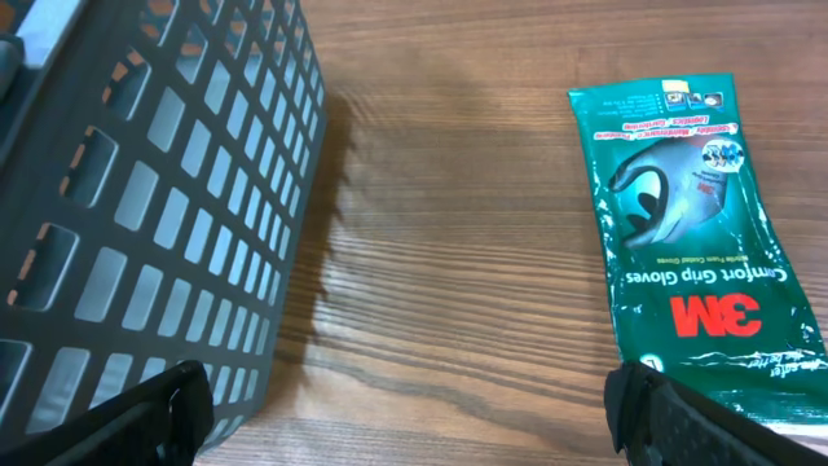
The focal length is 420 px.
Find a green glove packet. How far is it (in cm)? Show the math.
Position in the image: (699, 260)
Opposite edges: (606, 275), (779, 242)
Span in the image = √((779 − 606)² + (275 − 242)²) = 176 px
Actual span ≈ 13.2 cm
Distance from the camera = focal length × actual span / span in the image = 420 × 13.2 / 176 = 31.5 cm
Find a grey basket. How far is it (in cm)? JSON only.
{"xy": [144, 194], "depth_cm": 17.1}
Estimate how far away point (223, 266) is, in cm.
23.8
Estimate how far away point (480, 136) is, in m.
0.403
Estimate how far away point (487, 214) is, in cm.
37.3
